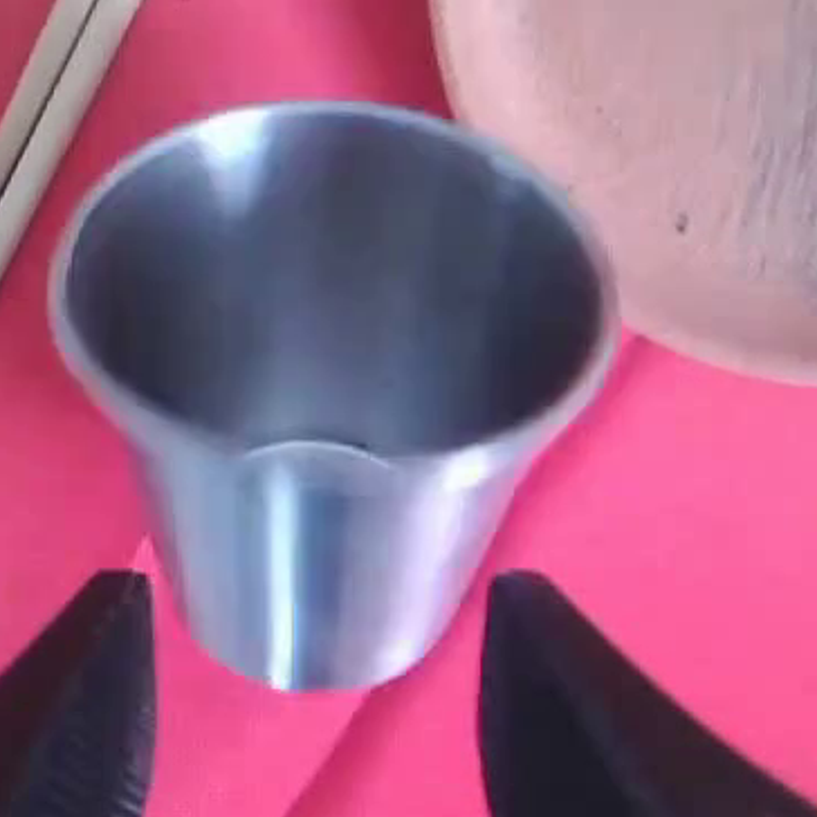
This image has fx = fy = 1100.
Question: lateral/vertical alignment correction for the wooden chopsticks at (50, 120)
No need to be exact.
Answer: 5 cm left, 4 cm up

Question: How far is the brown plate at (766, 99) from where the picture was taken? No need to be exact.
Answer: about 20 cm

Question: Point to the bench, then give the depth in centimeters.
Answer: no bench in view

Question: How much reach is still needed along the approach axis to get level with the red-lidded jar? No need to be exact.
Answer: not visible

